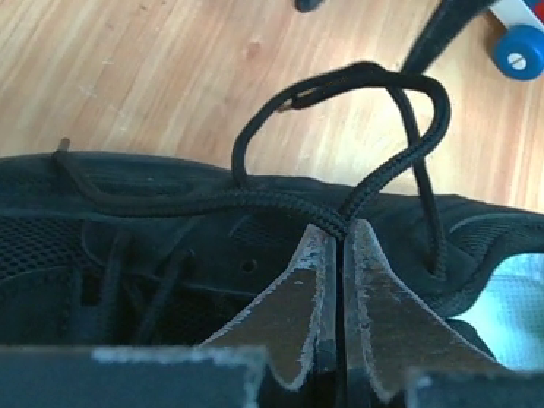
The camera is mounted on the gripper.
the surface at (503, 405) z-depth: 3.3 cm.
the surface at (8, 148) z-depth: 22.4 cm.
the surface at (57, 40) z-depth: 23.6 cm.
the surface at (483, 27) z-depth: 31.3 cm.
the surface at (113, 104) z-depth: 23.8 cm.
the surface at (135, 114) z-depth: 24.1 cm.
